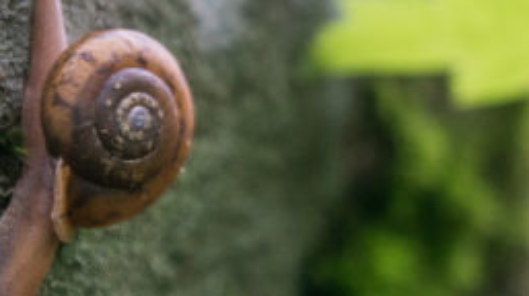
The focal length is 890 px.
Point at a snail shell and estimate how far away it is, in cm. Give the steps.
Location: (114, 126)
Endpoints: (97, 225), (130, 29)
Size in the image = sqrt((130 - 97)**2 + (225 - 29)**2) = 199 px
Real size ~ 2.0 cm
Distance from the camera = focal length * real size / size in the image = 890 * 2.0 / 199 = 8.9 cm
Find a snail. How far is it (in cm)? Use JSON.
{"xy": [71, 183], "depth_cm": 9.2}
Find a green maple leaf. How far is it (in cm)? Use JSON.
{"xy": [466, 19], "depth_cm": 11.8}
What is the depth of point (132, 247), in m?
0.10
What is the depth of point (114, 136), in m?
0.09
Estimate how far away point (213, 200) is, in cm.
11.6
